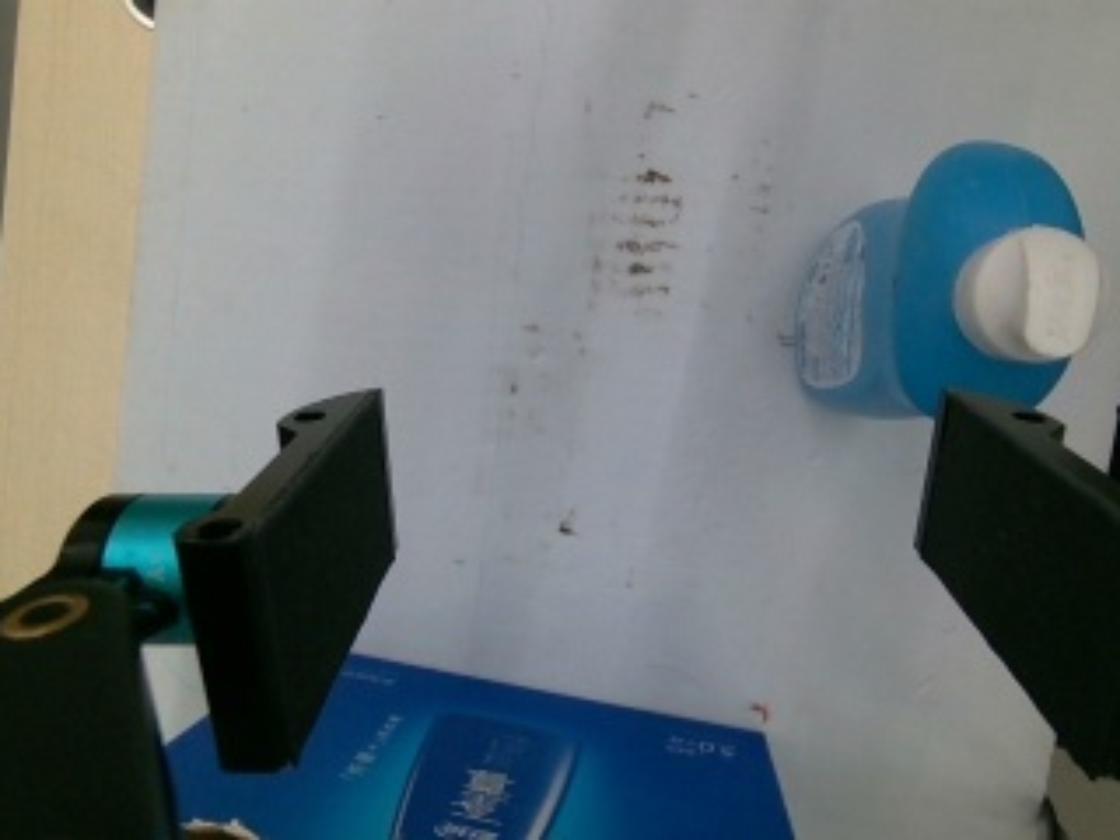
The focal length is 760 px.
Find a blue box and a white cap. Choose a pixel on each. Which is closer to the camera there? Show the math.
Blue box: pixel (449, 757), depth ≈ 31.6 cm
White cap: pixel (1027, 295), depth ≈ 17.5 cm
Compare the depths: 17.5 < 31.6
Closer: white cap
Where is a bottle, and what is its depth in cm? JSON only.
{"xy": [950, 295], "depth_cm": 20.1}
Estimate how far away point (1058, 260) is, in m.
0.176
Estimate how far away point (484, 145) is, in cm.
38.1
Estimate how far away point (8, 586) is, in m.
0.426
